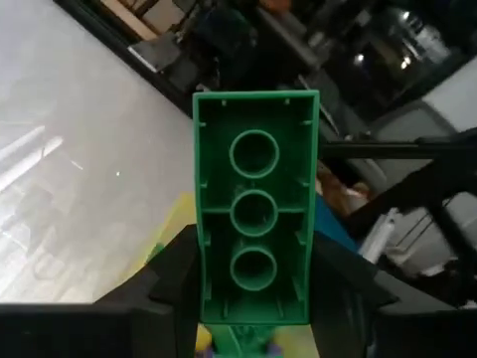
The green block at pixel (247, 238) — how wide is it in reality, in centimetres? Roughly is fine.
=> I'd estimate 3 cm.
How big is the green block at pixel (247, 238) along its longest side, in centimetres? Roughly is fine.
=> 7 cm or so.
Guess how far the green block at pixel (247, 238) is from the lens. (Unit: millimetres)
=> It's 93 mm away.
